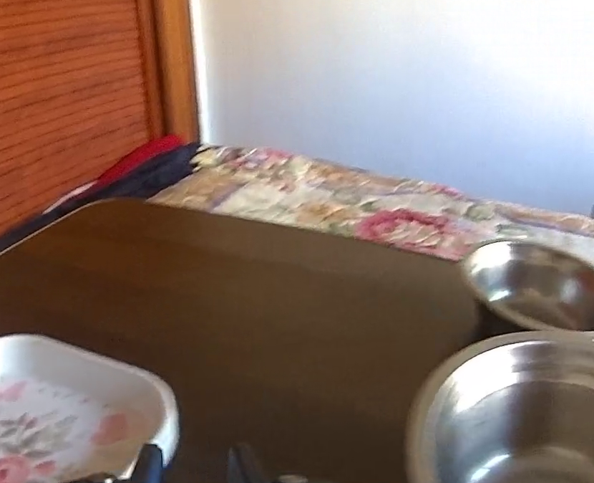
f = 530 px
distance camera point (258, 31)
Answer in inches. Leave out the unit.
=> 82.5
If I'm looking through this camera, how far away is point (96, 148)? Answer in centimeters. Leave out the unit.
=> 116.4
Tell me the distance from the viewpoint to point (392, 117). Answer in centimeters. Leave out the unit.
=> 202.6
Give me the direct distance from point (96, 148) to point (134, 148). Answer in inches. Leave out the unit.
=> 5.4
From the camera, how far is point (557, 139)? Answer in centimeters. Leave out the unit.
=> 178.1
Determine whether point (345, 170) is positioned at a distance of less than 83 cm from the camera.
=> no
